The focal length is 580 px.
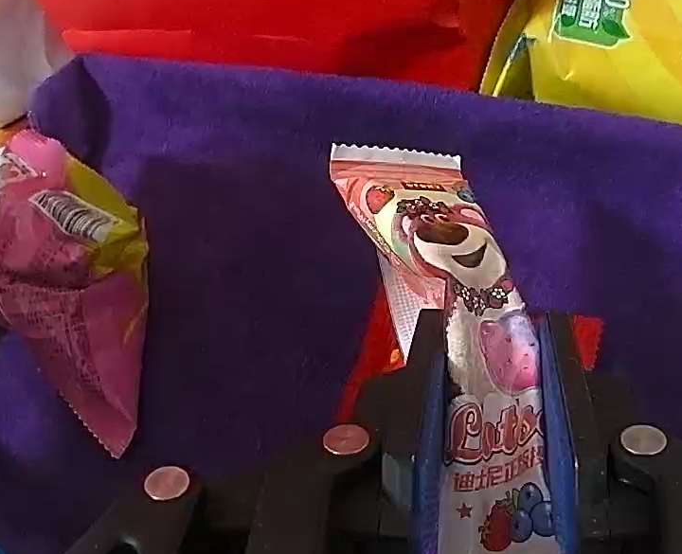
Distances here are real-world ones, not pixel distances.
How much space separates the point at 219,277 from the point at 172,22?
10.9cm

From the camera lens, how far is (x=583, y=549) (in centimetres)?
6.4

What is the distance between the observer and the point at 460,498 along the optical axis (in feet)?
0.317

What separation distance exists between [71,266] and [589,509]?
172mm

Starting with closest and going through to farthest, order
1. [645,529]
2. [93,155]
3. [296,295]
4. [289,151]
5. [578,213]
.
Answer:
[645,529] < [578,213] < [296,295] < [289,151] < [93,155]

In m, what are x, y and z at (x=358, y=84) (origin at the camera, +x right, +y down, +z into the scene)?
(0.005, -0.070, 0.206)

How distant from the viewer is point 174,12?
22.3cm

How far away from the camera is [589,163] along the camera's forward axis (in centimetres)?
17.9

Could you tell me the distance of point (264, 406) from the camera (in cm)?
19.6

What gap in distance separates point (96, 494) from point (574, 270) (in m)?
0.193

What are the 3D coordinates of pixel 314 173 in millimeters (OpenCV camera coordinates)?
(-11, -41, 232)

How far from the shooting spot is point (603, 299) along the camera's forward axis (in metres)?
0.175

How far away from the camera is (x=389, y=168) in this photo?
134 millimetres

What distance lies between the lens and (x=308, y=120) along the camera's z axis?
227 mm

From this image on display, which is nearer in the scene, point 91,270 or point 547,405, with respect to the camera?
point 547,405

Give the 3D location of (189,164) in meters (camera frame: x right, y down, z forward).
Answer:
(-0.070, -0.048, 0.255)

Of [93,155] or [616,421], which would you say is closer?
[616,421]

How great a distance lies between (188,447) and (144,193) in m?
0.117

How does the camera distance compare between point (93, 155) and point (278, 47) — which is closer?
point (278, 47)

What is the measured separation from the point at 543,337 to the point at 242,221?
156mm

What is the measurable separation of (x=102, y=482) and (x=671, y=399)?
0.199 m

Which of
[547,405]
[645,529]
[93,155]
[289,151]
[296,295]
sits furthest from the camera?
[93,155]

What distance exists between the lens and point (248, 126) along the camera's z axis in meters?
0.243
